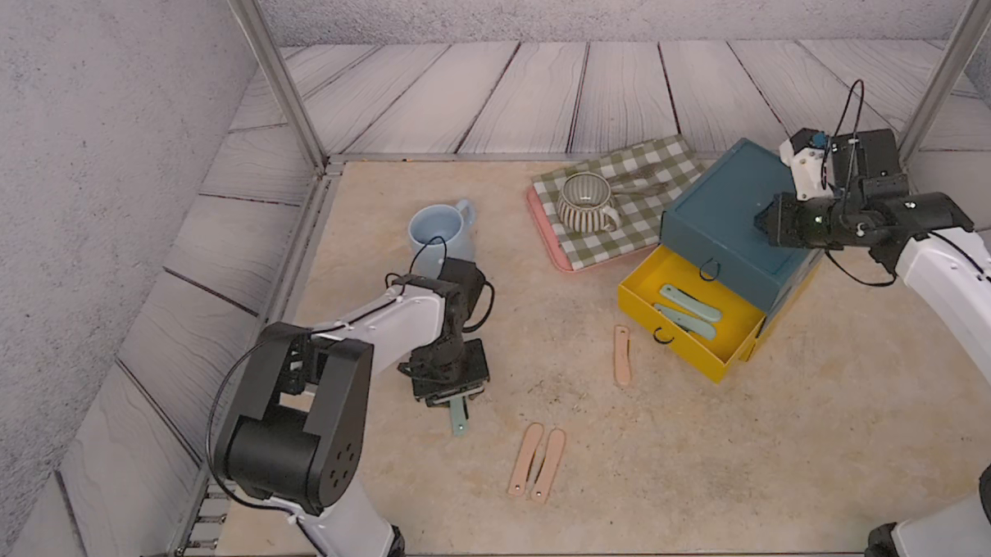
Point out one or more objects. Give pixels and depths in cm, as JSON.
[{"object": "teal drawer cabinet box", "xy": [733, 249], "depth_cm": 81.2}, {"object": "green striped ceramic cup", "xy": [584, 206], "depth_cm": 106.0}]
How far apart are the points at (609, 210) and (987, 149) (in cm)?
63.3
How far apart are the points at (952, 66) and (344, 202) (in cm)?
112.8
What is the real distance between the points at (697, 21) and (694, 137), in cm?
26.2
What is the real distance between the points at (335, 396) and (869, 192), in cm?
53.7
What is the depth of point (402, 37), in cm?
107.4
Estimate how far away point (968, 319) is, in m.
0.506
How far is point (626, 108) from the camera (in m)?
1.192
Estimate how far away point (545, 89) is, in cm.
115.1
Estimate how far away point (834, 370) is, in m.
0.938
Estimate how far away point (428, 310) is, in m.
0.655
